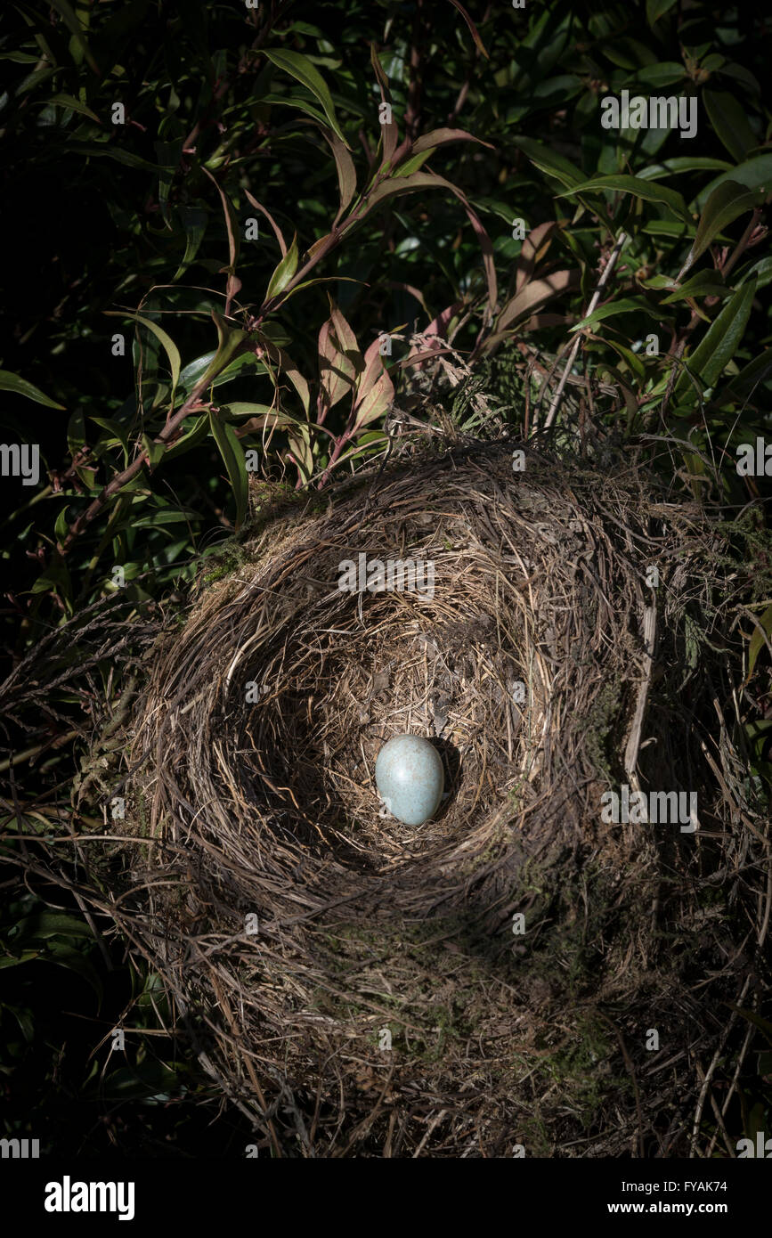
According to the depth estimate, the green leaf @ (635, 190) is 31.9 cm from the camera.
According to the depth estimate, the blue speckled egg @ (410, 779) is 34.4 cm from the camera.
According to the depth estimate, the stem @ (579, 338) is 33.9 cm from the camera.
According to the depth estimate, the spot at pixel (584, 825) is 29.5 cm from the camera.
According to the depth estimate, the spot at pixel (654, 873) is 29.2 cm from the camera.
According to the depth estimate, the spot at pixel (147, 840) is 31.8 cm from the camera.
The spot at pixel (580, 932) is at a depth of 28.8 cm.
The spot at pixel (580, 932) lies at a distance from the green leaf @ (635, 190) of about 21.8 cm.
